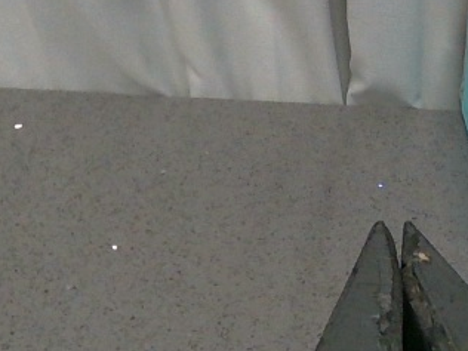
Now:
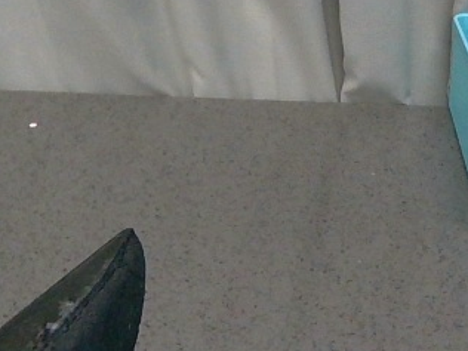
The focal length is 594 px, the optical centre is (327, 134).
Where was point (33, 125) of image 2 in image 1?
[18, 126]
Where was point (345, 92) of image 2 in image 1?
[352, 94]
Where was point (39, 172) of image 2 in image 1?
[23, 179]
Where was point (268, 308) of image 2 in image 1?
[266, 338]
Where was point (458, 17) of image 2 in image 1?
out of view
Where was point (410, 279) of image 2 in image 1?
hidden
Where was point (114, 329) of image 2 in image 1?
on the gripper
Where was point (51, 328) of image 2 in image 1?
on the gripper
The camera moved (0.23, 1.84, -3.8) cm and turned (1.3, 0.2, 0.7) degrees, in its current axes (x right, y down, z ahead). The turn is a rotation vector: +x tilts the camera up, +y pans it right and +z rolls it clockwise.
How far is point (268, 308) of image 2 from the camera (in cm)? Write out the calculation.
Same point in image 1: (266, 338)
Lens distortion: small
Without the rotation = (266, 338) rotated by (-1.3, -0.2, -0.7) degrees = (266, 354)
Parallax in y = 354 − 308 = 46 px
Pixels from centre = 354 − 134 = 220 px
Depth = (focal length × move down − pixels from centre × move ahead) / parallax = (594 × 1.84 − 220 × (-3.8)) / 46 = (1092.96 − (-836)) / 46 = 1928.96 / 46 = 41.9 cm
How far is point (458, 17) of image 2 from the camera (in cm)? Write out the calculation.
Same point in image 1: out of view, so can't triangulate
Depth by eye ≈ 59.1 cm
